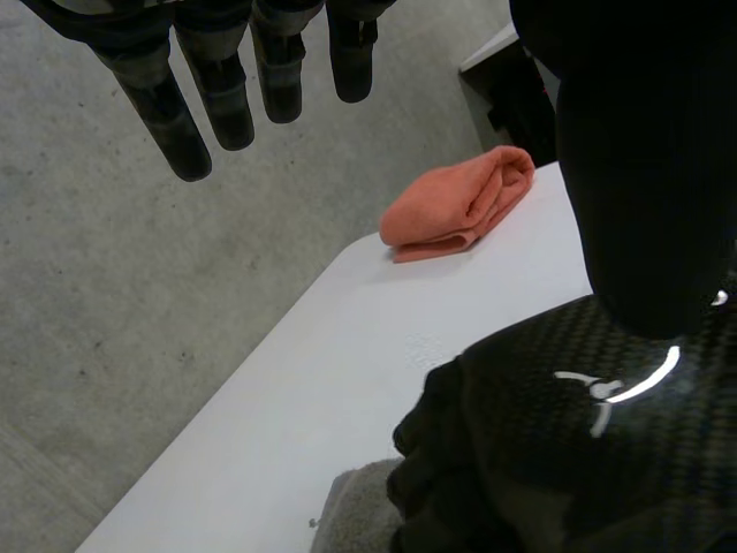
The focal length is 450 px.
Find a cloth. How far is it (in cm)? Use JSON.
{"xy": [454, 204], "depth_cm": 59.2}
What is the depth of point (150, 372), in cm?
63.7
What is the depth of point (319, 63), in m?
1.05
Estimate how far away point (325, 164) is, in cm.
99.8
